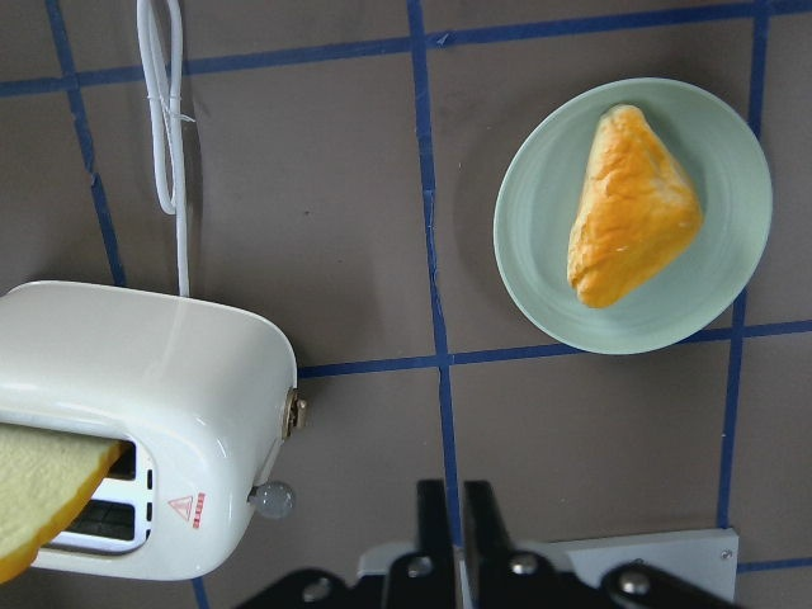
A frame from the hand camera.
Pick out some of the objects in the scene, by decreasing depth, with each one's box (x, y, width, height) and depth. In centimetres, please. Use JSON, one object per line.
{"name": "light green plate", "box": [494, 79, 277, 275], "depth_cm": 42.2}
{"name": "bread slice", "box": [567, 104, 136, 204], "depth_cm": 38.6}
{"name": "white toaster", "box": [0, 282, 303, 298], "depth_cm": 33.4}
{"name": "bread slice", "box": [0, 424, 123, 158], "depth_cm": 30.3}

